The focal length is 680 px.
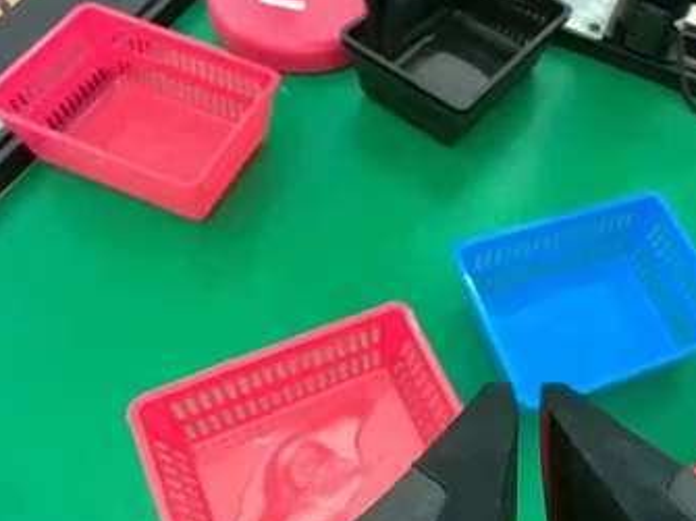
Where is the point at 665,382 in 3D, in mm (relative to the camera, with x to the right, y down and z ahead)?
(207, 80, 408)

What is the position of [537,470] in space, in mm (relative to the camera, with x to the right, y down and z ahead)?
(112, 125, 382)

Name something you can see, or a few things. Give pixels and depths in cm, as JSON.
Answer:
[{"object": "black basket", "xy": [451, 61], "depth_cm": 55.8}, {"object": "central red basket", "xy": [296, 434], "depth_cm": 39.5}]

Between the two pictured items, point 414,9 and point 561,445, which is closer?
point 561,445

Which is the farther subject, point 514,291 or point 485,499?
point 514,291

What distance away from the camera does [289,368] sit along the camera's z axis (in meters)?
0.38

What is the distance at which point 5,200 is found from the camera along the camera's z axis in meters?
0.49

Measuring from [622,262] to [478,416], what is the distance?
406 mm

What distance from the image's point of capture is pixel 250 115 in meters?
0.46

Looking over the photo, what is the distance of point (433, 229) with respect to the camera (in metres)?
0.48

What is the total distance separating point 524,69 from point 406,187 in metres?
0.14

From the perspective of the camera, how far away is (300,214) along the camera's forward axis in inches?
19.09

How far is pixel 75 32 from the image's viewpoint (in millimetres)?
503

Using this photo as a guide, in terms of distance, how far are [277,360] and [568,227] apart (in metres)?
0.20

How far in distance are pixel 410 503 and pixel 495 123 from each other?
1.629ft

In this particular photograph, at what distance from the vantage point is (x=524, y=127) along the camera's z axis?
528 millimetres

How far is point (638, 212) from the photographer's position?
42.6 cm

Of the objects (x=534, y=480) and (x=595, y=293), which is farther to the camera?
(x=595, y=293)
